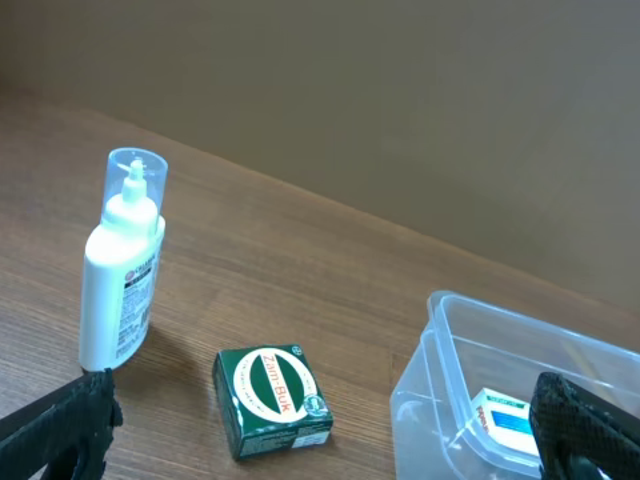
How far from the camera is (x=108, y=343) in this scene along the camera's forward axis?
0.26m

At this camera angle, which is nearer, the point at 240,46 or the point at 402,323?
the point at 402,323

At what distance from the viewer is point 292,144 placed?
60.0 centimetres

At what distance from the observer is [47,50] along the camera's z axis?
1.902ft

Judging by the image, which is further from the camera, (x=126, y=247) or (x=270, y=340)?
(x=270, y=340)

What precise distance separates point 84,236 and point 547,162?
0.55 m

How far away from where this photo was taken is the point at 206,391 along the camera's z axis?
0.29 m

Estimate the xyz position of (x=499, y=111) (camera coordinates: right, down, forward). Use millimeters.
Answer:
(228, -163, 545)

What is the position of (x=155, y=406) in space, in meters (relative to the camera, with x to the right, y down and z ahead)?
(-0.101, 0.102, 0.266)

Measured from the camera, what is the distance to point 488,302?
52.9 cm

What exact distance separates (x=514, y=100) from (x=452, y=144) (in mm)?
90

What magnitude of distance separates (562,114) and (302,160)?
0.34 m

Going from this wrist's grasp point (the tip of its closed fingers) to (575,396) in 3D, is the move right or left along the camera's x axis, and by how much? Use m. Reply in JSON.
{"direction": "right", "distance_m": 0.047}

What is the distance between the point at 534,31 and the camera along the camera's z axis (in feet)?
1.64

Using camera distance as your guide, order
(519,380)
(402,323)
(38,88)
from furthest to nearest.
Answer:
1. (38,88)
2. (402,323)
3. (519,380)

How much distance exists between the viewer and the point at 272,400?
26.6cm

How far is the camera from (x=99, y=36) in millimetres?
564

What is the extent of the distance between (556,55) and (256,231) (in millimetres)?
411

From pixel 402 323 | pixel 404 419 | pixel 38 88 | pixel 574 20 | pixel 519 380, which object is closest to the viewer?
pixel 404 419

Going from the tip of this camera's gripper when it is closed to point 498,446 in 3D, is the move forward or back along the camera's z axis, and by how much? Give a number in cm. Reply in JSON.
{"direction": "forward", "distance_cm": 10.2}

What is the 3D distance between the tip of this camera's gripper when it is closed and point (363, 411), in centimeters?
24.3

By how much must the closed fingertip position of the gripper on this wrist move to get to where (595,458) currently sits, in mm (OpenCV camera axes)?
(47, 4, -22)

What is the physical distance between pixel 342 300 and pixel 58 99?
49.4cm

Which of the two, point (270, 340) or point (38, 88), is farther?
point (38, 88)

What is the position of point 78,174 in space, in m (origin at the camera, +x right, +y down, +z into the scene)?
(-0.256, -0.070, 0.460)

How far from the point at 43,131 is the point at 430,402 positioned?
20.51 inches

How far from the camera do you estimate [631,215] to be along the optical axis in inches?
23.06
